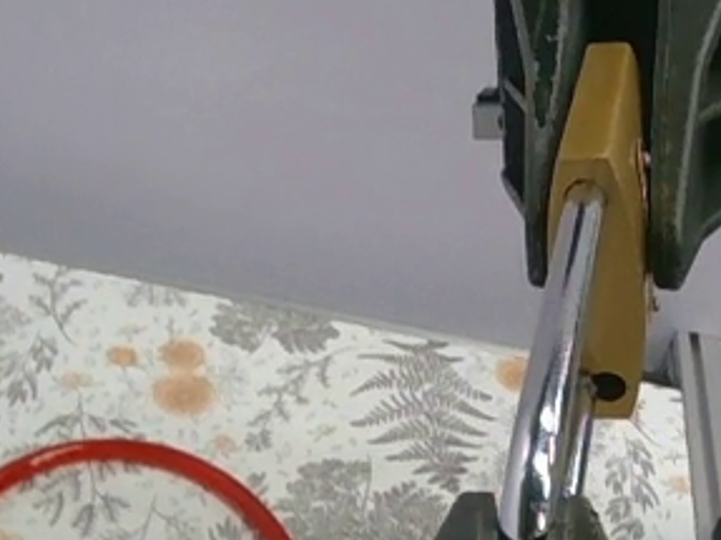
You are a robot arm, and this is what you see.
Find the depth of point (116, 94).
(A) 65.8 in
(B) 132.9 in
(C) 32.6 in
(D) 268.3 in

C

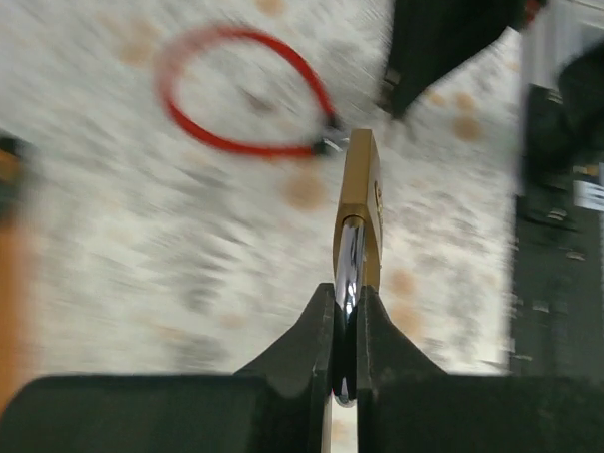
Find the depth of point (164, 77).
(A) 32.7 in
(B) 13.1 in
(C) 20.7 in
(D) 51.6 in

C

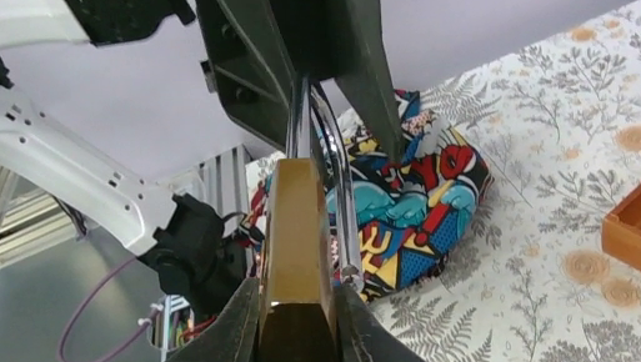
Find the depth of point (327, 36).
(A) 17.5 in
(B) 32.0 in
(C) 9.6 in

C

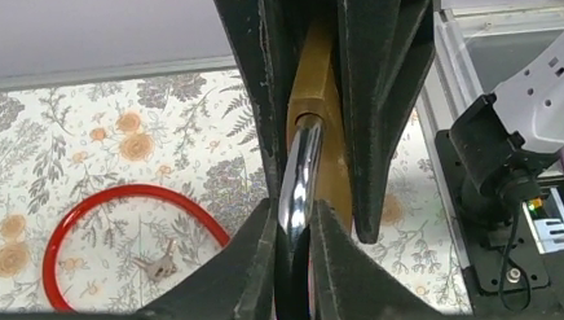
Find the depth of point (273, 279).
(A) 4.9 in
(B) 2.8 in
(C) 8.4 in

A

